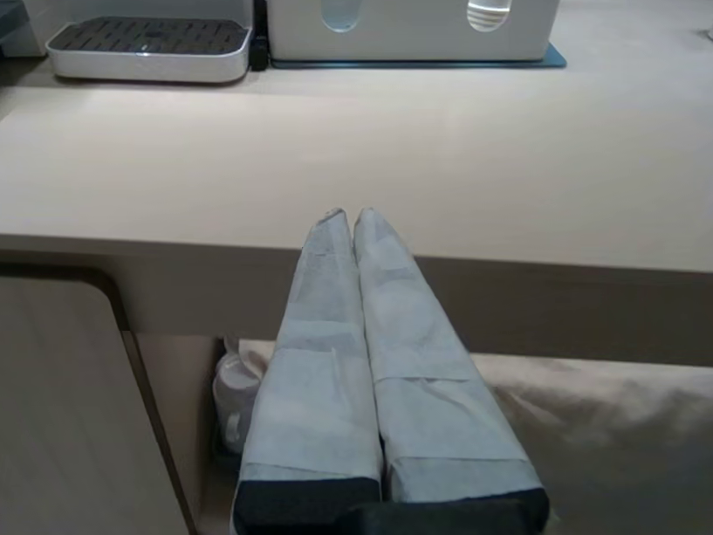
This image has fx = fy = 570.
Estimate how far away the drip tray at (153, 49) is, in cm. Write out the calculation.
Real span ~ 19.0 cm
Endpoints: (48, 46), (248, 52)
Span in pixels = sqrt((248 - 48)**2 + (52 - 46)**2) = 200 px
Distance = focal length * real span / span in pixels = 570 * 19.0 / 200 = 54.1 cm
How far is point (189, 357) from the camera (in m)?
0.603
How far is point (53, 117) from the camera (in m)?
0.494
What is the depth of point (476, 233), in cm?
37.3
